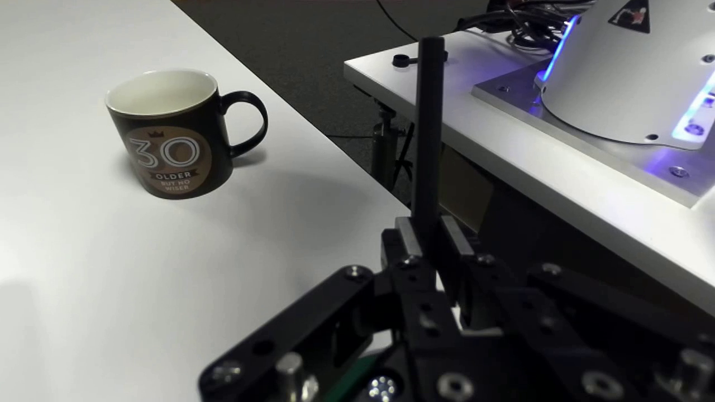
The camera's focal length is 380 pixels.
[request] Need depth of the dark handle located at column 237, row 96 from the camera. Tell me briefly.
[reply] 0.342 m, roughly.
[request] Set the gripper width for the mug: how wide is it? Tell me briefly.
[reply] Looks like 0.119 m.
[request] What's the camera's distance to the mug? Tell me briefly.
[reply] Looks like 0.332 m.
